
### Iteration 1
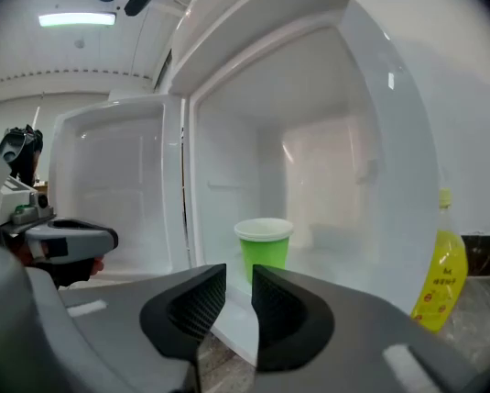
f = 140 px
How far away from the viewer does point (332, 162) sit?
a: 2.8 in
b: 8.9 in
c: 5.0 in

b

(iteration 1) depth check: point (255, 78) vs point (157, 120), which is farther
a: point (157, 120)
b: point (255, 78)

a

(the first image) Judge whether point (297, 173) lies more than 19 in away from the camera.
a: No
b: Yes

a


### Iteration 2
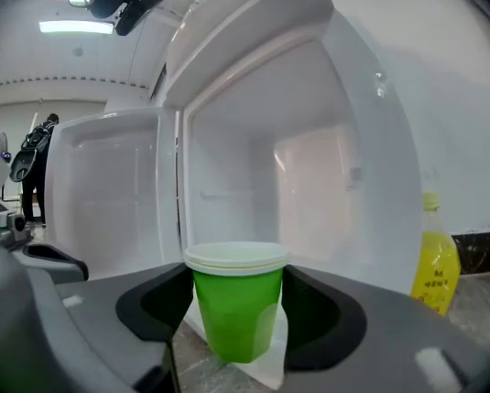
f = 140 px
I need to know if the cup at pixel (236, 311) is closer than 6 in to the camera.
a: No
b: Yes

b

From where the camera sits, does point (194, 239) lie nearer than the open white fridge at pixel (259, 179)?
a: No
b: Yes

b

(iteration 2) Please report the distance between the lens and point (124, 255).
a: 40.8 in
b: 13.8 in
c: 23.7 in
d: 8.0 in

d

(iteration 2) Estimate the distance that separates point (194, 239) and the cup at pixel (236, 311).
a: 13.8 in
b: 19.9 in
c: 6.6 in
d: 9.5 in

c


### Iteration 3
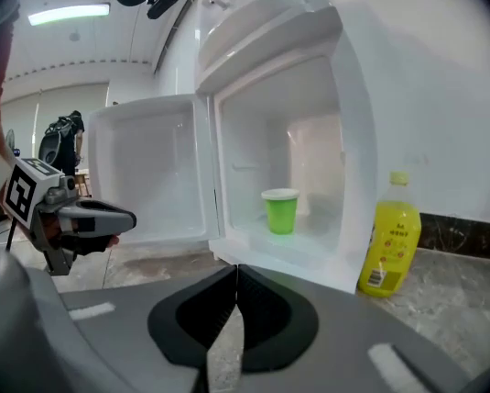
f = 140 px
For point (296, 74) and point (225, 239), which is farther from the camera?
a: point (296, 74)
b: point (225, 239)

b

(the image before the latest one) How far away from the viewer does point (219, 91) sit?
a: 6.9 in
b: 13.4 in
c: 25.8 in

a

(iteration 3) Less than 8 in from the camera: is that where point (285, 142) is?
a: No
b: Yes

a

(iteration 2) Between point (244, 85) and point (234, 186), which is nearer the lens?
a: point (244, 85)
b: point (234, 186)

a

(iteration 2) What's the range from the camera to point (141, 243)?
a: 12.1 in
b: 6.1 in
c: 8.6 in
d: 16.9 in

c

